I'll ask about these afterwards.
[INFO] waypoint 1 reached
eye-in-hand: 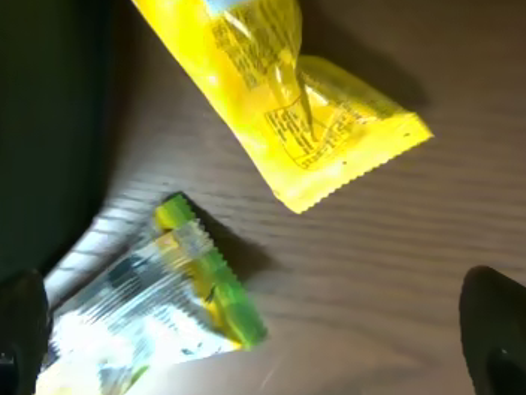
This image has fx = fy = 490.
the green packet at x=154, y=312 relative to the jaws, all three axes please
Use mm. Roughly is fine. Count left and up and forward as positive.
[31, -53, 51]
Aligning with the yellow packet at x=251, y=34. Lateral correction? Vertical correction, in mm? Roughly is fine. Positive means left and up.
[-1, 38]
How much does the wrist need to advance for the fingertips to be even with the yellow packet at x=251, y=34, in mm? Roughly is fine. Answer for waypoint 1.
66
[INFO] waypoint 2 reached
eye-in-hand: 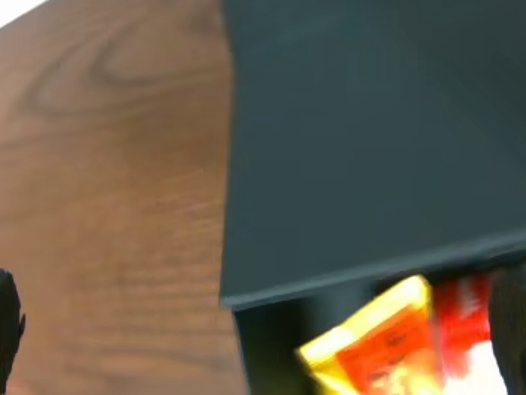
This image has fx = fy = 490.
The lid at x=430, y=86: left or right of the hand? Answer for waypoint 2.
right
